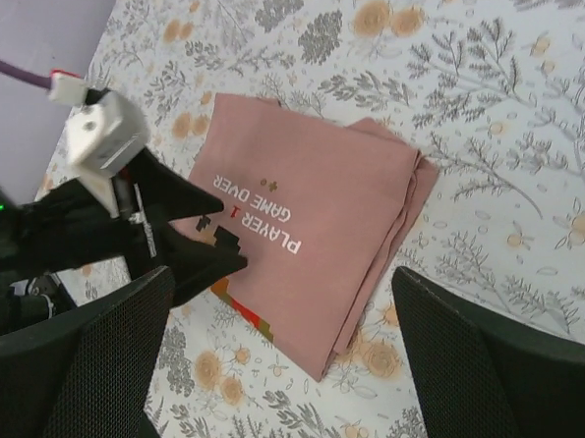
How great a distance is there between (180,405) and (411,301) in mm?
402

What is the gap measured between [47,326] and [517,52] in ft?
1.170

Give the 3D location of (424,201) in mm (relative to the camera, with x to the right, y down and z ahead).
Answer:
(110, -14, 325)

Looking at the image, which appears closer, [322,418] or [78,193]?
[78,193]

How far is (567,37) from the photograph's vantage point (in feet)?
0.946

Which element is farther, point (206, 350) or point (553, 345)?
point (206, 350)

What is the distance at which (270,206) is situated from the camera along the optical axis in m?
0.394

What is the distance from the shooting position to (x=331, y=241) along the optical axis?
13.82 inches

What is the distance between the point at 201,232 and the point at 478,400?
0.381 meters

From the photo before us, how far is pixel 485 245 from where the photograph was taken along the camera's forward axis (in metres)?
0.292

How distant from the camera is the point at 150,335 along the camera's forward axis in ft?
0.404

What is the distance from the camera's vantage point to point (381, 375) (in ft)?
1.037

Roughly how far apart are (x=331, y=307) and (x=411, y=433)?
0.114m

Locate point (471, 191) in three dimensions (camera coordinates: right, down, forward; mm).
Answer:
(141, -22, 305)

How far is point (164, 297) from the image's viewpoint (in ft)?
0.450

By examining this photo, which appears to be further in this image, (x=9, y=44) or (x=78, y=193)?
(x=9, y=44)

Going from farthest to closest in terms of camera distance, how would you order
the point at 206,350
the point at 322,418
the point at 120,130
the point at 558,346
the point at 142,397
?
the point at 206,350 → the point at 322,418 → the point at 120,130 → the point at 142,397 → the point at 558,346

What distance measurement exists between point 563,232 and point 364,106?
20.0 cm

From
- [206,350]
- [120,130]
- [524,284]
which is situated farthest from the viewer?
[206,350]

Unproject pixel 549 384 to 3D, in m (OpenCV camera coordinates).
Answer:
(0.041, 0.026, 0.061)

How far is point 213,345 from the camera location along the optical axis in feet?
1.404

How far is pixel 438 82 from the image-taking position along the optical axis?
339 mm

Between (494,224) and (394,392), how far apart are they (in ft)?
0.502
